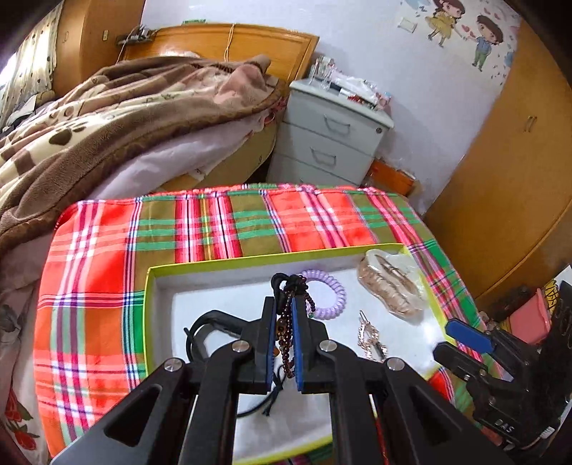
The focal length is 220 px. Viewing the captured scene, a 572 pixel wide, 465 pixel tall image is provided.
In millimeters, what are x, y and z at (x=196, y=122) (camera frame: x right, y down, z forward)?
(-183, -264, 390)

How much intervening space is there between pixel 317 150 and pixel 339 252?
27.05 inches

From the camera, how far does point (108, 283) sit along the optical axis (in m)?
0.150

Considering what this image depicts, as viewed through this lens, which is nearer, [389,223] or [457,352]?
[457,352]

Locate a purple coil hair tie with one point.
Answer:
[329, 290]

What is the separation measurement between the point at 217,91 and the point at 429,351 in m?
0.931

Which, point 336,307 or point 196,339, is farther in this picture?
point 336,307

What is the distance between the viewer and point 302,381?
0.064 meters

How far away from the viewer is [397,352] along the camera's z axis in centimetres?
18.4

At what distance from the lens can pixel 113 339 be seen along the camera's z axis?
12.6 centimetres

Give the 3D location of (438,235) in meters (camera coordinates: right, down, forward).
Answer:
(0.898, -0.063, 1.040)

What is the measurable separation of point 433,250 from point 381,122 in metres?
0.564

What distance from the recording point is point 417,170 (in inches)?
42.98

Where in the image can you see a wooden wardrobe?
(518, 161)

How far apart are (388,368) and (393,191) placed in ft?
3.800

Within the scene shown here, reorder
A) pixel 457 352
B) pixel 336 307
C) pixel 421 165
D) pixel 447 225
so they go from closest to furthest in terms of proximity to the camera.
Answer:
pixel 457 352, pixel 336 307, pixel 447 225, pixel 421 165

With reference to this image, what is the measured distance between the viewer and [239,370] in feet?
0.224

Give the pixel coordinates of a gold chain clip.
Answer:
[371, 338]

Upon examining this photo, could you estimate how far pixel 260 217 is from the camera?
0.808 feet

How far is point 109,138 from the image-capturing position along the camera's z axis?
0.270m
